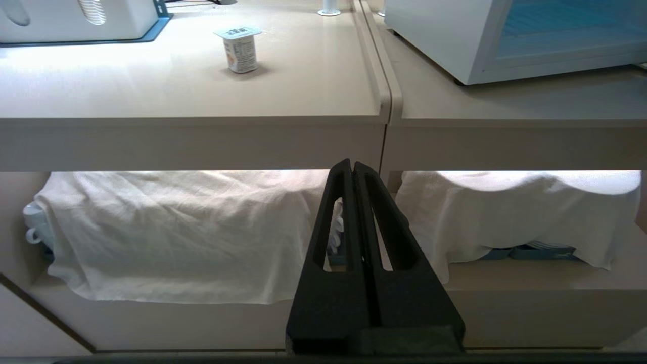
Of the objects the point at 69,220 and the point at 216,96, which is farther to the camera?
the point at 69,220

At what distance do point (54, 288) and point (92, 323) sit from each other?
17.0 cm

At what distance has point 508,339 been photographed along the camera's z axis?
101.7cm

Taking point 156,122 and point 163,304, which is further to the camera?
point 163,304

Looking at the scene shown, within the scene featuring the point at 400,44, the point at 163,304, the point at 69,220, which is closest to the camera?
the point at 400,44

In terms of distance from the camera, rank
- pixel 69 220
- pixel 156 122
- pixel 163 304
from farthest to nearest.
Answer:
1. pixel 163 304
2. pixel 69 220
3. pixel 156 122

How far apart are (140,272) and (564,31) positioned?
102.1 centimetres

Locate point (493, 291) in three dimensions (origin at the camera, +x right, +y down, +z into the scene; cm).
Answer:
(42.0, 26.1, 81.2)

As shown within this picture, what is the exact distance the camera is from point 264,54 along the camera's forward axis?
61.4 centimetres

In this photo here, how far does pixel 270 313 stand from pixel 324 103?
626mm

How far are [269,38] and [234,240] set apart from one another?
455 millimetres

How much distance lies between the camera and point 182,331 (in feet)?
3.150

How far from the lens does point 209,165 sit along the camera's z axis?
1.688 feet

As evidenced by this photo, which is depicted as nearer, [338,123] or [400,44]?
[338,123]

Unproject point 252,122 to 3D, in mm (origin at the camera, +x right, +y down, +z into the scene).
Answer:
(-100, -89, 459)

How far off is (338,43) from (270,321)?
735mm

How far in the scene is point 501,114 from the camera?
462 millimetres

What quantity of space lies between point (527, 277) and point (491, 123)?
1.854ft

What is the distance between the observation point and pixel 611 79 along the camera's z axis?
1.759 feet

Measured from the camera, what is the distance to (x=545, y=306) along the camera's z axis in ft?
2.837

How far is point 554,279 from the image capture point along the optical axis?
0.827 metres

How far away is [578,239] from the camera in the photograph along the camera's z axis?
781 millimetres

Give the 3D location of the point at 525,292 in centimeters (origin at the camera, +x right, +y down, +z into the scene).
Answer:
(50.3, 26.6, 81.6)
